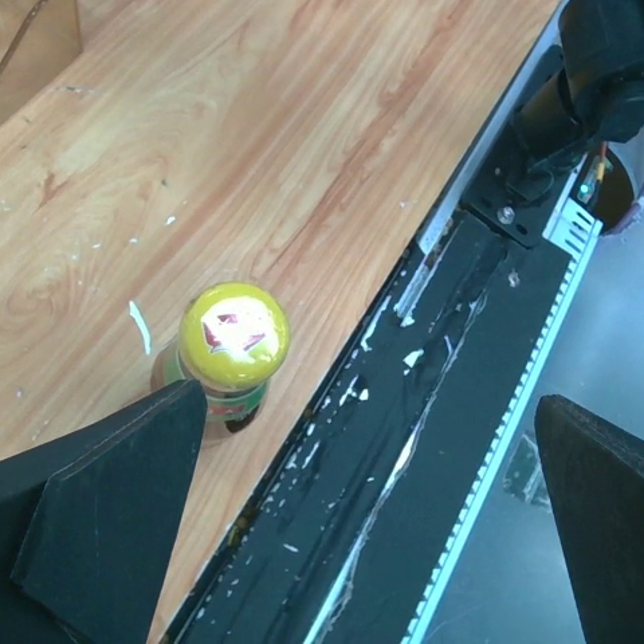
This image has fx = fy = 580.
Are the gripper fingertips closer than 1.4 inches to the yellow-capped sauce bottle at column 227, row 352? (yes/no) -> No
